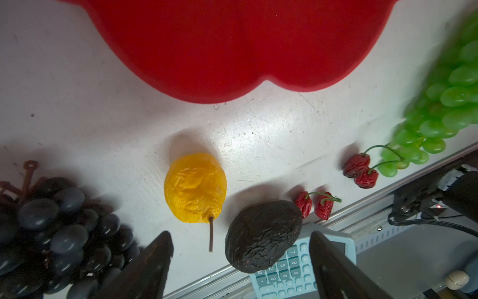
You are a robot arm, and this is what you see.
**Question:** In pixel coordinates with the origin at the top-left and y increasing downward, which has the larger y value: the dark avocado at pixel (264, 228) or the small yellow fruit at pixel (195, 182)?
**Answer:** The dark avocado

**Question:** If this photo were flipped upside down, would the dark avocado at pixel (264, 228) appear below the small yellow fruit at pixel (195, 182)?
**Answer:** No

